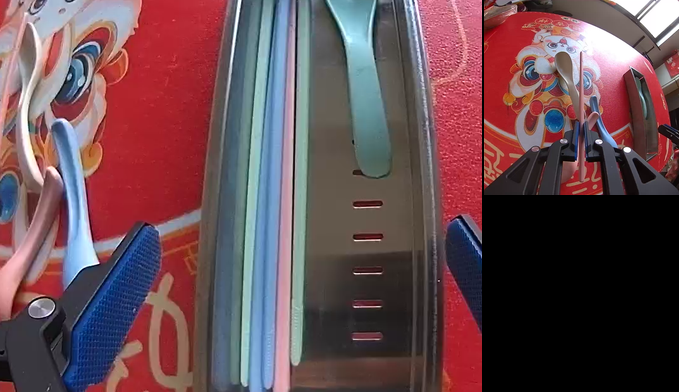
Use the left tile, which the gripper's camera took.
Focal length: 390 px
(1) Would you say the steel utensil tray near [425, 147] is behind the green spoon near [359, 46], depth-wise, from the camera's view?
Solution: no
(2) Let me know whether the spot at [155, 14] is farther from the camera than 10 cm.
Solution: yes
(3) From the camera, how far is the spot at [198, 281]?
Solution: about 15.9 cm
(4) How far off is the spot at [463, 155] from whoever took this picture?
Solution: about 16.8 cm
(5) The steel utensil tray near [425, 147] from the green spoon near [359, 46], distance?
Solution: about 7.0 cm
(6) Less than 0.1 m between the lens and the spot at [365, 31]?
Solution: no
